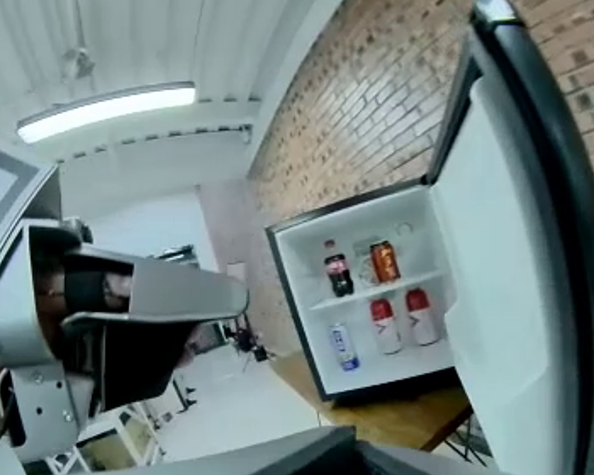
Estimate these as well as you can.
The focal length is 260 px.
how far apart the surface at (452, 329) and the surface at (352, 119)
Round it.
They're about 4ft apart.

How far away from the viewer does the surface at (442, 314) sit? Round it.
Close to 2ft.

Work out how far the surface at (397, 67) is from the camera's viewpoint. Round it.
I'd say 3ft.

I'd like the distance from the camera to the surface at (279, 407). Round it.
Maybe 7ft.

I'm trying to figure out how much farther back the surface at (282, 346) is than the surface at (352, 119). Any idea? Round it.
Roughly 7ft farther from the camera.

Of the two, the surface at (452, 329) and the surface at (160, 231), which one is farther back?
The surface at (160, 231) is farther.

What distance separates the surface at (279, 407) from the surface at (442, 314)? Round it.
The distance is about 7ft.

